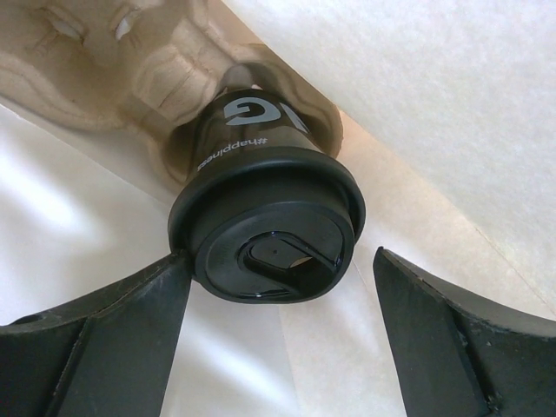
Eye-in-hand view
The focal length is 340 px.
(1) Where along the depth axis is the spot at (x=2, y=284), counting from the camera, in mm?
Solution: approximately 194 mm
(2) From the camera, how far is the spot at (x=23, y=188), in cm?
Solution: approximately 19.3 cm
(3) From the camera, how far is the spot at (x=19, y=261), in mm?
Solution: approximately 197 mm
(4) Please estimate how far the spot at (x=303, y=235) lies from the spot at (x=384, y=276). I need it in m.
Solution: approximately 0.036 m
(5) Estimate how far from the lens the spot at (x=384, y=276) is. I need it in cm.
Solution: approximately 13.4 cm
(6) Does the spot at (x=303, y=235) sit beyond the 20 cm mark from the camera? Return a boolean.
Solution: false
